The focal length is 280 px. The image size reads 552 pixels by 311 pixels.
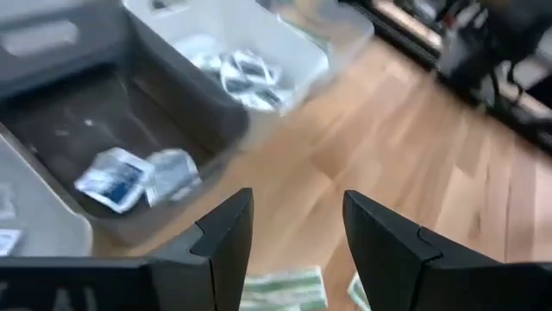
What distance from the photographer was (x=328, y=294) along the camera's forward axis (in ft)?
0.834

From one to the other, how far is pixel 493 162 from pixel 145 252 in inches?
20.12

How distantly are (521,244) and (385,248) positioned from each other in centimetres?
42.1

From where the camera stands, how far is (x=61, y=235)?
214 mm

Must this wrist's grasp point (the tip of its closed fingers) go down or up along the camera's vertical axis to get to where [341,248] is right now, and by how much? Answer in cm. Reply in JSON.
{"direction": "down", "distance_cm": 7.3}

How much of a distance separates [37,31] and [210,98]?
0.151 meters

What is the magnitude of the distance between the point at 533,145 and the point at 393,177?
14.11 inches

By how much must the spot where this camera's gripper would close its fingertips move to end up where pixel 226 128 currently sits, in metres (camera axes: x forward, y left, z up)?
(0.153, 0.058, 0.047)

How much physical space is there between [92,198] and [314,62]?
267mm

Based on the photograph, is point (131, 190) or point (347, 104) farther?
point (347, 104)

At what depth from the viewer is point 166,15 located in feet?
1.070

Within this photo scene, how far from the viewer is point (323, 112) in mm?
391

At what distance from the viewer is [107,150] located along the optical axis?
10.39 inches

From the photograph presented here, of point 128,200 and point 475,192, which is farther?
point 475,192

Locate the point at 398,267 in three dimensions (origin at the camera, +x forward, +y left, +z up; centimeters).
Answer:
(6.9, -3.0, -2.7)

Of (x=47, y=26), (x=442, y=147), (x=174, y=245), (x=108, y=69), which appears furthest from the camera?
(x=442, y=147)

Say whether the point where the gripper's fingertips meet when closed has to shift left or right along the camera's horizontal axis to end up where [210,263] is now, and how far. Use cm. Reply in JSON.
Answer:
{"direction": "left", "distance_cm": 2.4}

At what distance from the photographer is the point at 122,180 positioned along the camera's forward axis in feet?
0.806

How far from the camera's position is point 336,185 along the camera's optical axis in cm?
32.7

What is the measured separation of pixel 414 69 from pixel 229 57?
37.7cm

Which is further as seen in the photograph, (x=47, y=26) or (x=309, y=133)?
(x=309, y=133)

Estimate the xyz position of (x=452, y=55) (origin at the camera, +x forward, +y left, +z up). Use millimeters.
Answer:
(544, -343, 200)

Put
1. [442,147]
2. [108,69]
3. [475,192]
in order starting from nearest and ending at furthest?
[108,69] < [475,192] < [442,147]

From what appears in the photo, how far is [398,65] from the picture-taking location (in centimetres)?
53.0

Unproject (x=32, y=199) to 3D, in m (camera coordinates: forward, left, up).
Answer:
(0.221, 0.196, -0.033)

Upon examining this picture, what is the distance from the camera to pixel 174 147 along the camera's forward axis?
0.942 ft

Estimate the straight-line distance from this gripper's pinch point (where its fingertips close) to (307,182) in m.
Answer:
0.209
